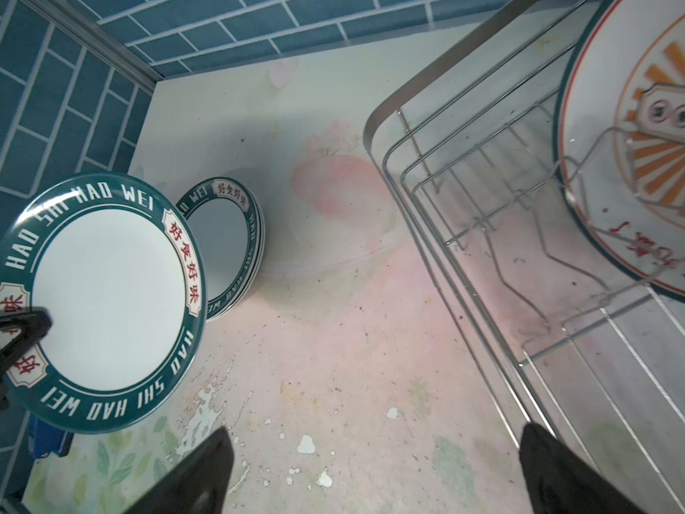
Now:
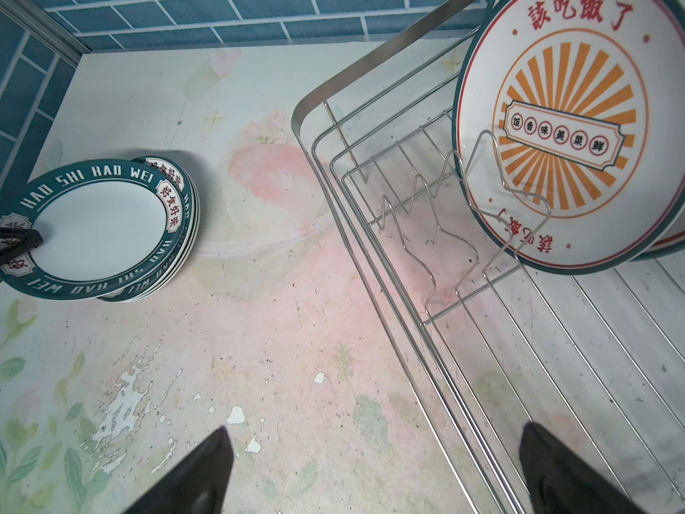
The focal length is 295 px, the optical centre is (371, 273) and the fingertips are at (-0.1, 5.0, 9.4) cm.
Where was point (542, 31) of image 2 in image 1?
out of view
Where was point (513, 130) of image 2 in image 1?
[652, 123]
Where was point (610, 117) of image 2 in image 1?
out of view
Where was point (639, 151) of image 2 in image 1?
out of view
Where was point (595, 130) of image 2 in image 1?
out of view
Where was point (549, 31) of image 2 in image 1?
out of view
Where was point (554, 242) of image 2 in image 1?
out of view
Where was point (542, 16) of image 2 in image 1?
out of view
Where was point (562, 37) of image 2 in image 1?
out of view
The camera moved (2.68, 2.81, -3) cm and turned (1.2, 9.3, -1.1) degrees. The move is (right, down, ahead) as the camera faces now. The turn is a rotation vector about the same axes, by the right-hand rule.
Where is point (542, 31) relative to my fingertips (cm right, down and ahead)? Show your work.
In image 1: out of view, so can't triangulate
Depth ~ 18.4 cm
Right of the camera ~ 10.7 cm
Down from the camera ~ -14.2 cm
From the fingertips = (right, down, depth) - fingertips = (10.7, -14.2, 18.4) - (-0.1, 5.0, 9.4) = (10.8, -19.2, 9.0) cm
Between the fingers? no
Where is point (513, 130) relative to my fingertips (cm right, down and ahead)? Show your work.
In image 1: (652, 123)
Lens distortion: small
With the camera's turn undone = (652, 123) rotated by (-1.2, -9.3, 1.1) degrees = (573, 153)
Shift in x = 573 - 513 = 60 px
Pixels from centre = 573 - 371 = 202 px
Depth = (focal length * move right - pixels from centre * move ahead) / shift = (295 * 2.68 - 202 * (-3)) / 60 = (790.6 - (-606)) / 60 = 1396.6 / 60 = 23.3 cm
Right of the camera ~ 11.2 cm
Down from the camera ~ -10.6 cm
From the fingertips = (right, down, depth) - fingertips = (11.2, -10.6, 23.3) - (-0.1, 5.0, 9.4) = (11.3, -15.6, 13.9) cm
Between the fingers? no
